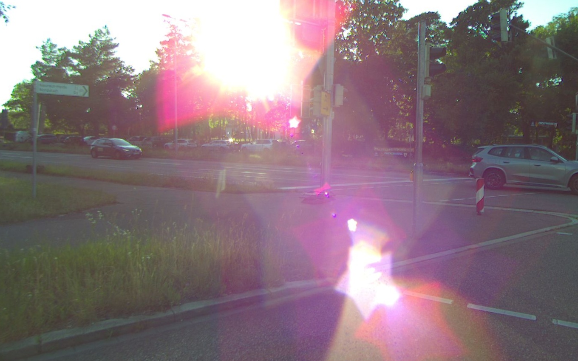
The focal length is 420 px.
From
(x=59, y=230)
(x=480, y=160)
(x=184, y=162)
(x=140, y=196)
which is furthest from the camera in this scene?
(x=184, y=162)

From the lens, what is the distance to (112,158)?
30.1 meters

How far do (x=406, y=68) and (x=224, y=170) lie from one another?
148 ft

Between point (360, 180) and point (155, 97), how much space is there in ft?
198

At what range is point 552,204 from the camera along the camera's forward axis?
10907mm

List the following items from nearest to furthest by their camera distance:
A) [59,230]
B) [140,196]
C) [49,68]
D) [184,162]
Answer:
[59,230], [140,196], [184,162], [49,68]

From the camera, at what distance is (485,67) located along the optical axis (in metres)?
38.9

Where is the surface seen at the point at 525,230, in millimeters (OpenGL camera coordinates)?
(4340, -882, -7663)

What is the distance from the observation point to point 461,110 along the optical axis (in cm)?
3809

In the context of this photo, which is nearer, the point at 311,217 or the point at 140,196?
the point at 311,217

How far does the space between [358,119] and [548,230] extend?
107 feet

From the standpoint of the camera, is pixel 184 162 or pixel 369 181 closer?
pixel 369 181

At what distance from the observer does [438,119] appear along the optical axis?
37.6 metres

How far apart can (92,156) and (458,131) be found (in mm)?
30250

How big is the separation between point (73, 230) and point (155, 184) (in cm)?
798

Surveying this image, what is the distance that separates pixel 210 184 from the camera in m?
13.8

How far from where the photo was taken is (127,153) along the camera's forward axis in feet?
98.2

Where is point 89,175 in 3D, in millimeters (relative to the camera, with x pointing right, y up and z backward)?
(-7668, 196, -16549)

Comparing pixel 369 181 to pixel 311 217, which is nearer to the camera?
pixel 311 217

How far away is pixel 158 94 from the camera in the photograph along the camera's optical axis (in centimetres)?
7044

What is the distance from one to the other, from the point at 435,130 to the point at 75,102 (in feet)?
148

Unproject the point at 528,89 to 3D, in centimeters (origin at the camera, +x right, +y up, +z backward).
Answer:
(2393, 872, -4086)

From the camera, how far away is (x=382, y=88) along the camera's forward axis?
40.0 metres
